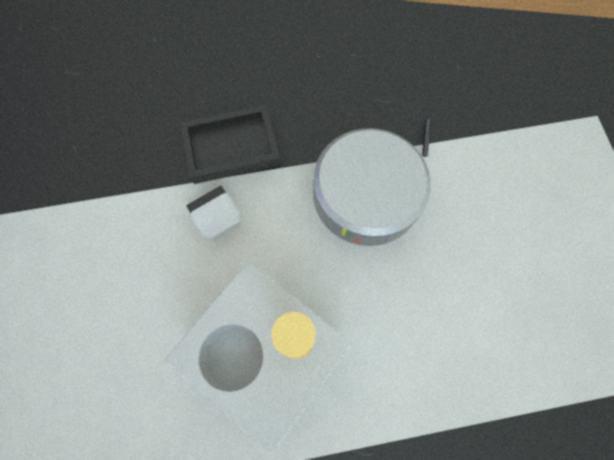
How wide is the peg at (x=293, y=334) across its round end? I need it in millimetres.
17
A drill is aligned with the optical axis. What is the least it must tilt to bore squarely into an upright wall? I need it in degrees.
72
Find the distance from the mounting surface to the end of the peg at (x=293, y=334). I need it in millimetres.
69
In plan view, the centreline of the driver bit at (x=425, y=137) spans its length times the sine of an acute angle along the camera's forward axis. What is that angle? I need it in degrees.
81
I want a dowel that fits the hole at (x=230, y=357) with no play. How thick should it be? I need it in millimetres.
35
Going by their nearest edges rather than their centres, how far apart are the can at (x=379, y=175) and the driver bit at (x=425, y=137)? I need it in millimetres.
16
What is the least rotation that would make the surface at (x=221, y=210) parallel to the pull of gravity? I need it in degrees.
90
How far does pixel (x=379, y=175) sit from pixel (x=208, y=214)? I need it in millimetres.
130
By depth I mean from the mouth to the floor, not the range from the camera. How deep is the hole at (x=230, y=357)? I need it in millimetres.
20
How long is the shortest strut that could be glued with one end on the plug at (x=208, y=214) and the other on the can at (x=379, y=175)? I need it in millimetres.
57
